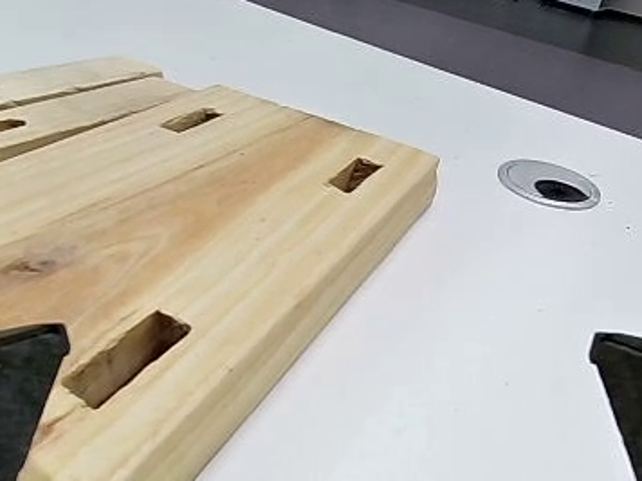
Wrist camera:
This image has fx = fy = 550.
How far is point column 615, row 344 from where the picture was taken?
Roughly 85 millimetres from the viewpoint.

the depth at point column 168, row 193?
I'd estimate 212 millimetres.

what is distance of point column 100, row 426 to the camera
It's about 120 millimetres away.

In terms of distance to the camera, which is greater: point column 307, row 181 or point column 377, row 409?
I'd go with point column 307, row 181.

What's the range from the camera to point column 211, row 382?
It's about 135 millimetres away.

